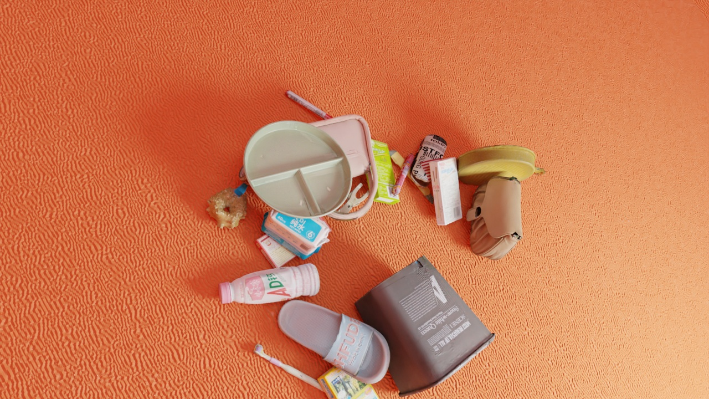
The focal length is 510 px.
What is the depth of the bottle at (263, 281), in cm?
102.6
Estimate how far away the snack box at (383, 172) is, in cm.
122.6
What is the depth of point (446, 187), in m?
1.239
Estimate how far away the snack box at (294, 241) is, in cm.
110.1
